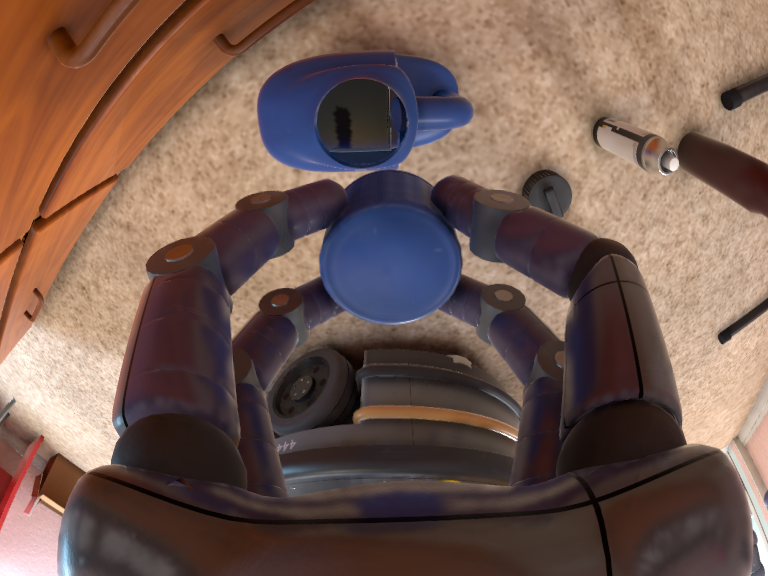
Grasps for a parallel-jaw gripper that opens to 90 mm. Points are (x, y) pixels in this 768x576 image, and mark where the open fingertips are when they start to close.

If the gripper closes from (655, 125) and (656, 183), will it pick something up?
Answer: Yes

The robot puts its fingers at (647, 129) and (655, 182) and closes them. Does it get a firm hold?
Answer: Yes

